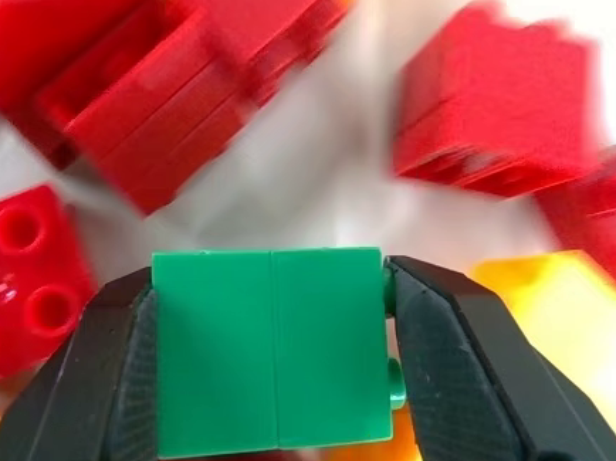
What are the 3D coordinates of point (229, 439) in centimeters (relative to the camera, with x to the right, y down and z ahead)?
(-1.3, 3.4, 8.9)

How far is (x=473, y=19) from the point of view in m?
0.12

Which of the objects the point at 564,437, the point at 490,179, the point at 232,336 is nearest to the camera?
the point at 564,437

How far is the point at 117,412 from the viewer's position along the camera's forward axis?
61 mm

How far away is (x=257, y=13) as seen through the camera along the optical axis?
0.10 metres

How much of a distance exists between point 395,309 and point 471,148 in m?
0.04

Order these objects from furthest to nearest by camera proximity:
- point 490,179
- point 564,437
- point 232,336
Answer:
point 490,179 > point 232,336 > point 564,437

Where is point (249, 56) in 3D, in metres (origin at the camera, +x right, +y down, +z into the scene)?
(-0.011, -0.031, 0.098)

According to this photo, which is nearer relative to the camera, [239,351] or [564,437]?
[564,437]

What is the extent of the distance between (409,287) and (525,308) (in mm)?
30

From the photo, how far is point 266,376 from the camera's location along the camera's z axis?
0.09 m

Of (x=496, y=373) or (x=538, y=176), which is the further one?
(x=538, y=176)

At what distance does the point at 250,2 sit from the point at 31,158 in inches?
2.26

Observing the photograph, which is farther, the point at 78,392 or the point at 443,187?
the point at 443,187

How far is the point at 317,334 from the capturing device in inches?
3.69

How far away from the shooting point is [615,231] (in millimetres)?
129

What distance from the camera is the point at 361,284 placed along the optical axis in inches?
3.80

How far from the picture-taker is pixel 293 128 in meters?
0.13

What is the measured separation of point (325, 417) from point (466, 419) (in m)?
0.03

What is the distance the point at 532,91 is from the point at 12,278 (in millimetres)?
106

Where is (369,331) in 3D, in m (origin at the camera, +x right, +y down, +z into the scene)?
(0.010, 0.017, 0.095)

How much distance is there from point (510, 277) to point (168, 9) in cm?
8.5

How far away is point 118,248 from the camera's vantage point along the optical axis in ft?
0.38
